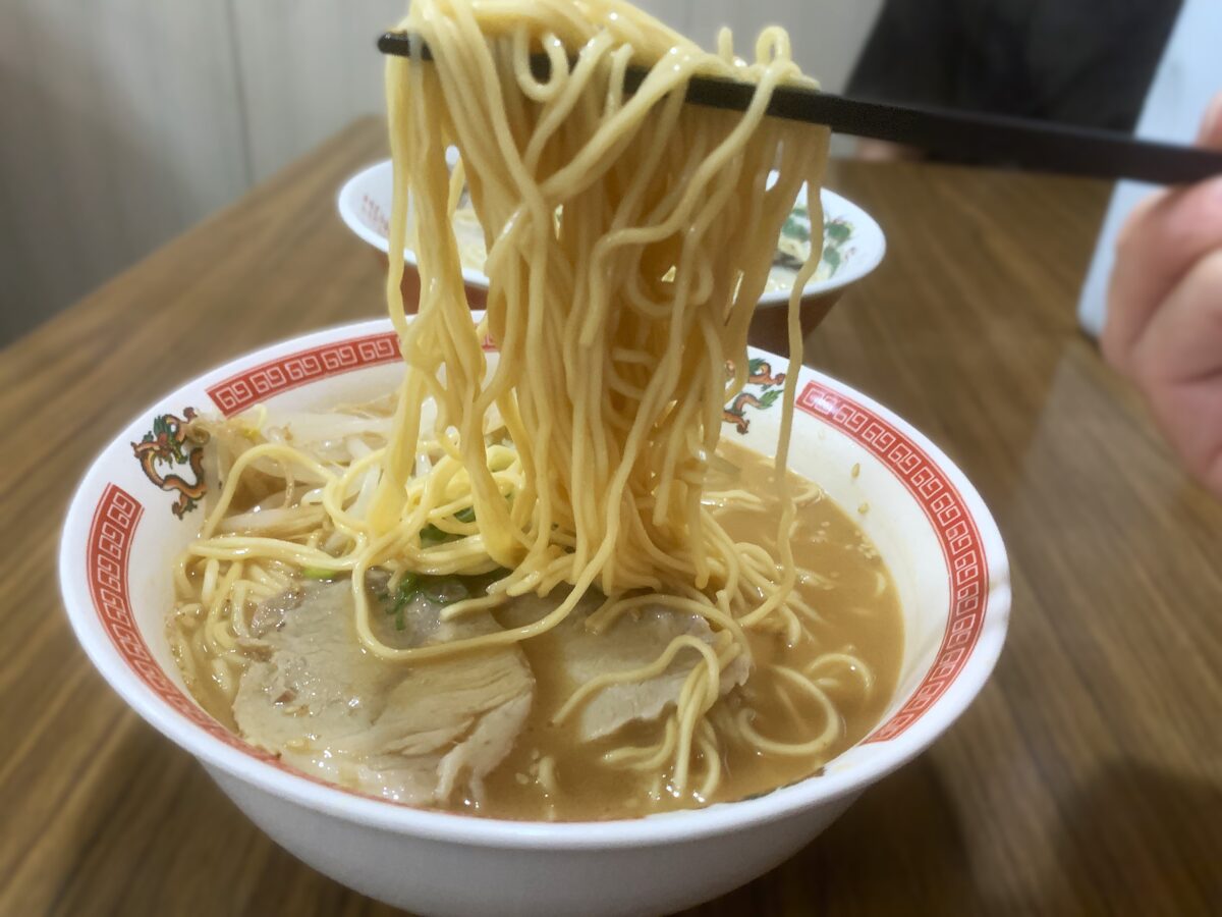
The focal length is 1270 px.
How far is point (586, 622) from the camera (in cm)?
32.0
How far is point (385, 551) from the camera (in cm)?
32.3
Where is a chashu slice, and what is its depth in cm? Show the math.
Position in the image: (380, 699)
Opposite edges: (248, 667), (519, 732)
Apparent size = √((519 - 248)² + (732 - 667)²) = 279 px
Physical size ≈ 6.5 cm
Distance = focal length · physical size / apparent size = 1270 · 6.5 / 279 = 29.6 cm
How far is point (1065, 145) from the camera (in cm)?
28.4
